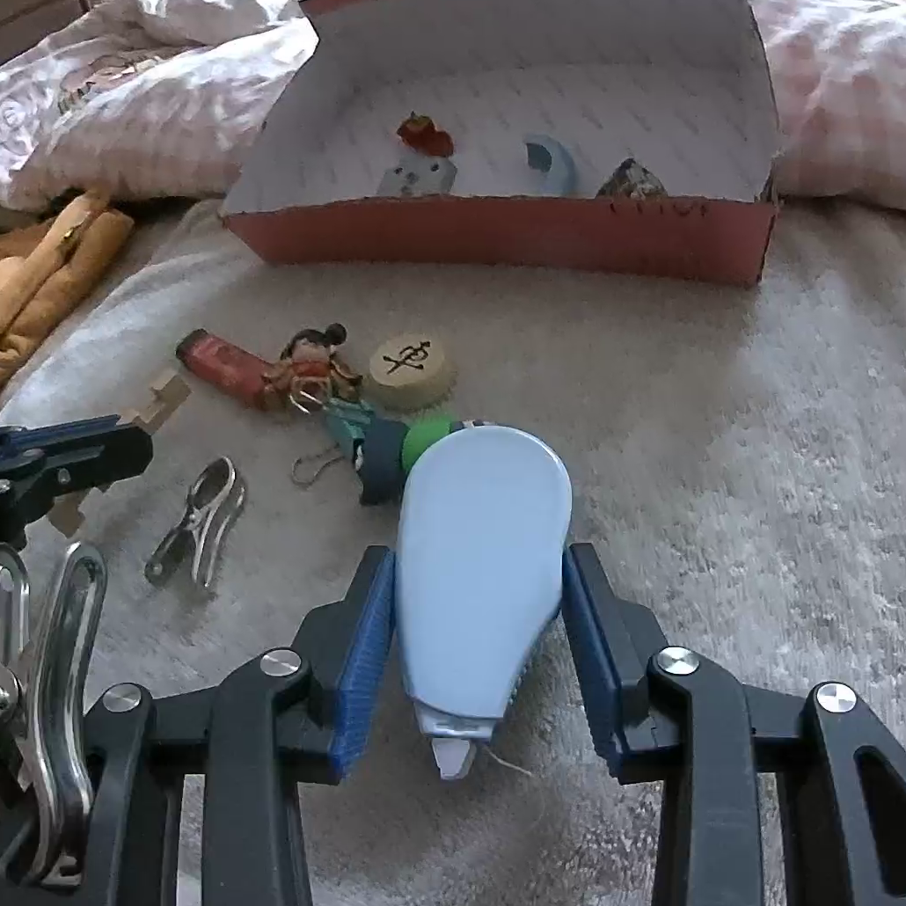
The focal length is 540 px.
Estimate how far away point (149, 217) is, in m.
0.456
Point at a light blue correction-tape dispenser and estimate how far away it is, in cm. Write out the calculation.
Position in the image: (484, 522)
Opposite edges: (396, 593), (556, 612)
Size in pixels = √((556 − 396)² + (612 − 593)²) = 161 px
Real size ≈ 3.4 cm
Depth = focal length × real size ÷ size in pixels = 540 × 3.4 ÷ 161 = 11.4 cm
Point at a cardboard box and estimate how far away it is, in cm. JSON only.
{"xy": [616, 50], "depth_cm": 26.9}
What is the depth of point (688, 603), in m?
0.127
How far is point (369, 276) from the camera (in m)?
0.263
